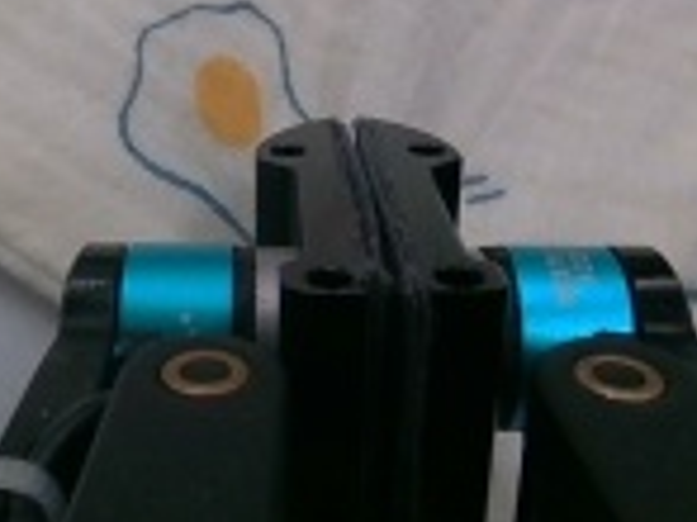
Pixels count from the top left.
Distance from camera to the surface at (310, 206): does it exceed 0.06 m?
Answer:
Yes.
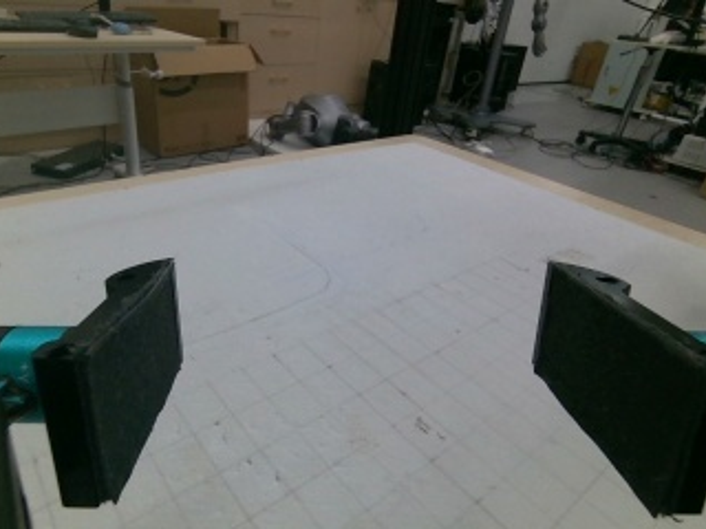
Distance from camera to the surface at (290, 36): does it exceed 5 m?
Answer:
No.
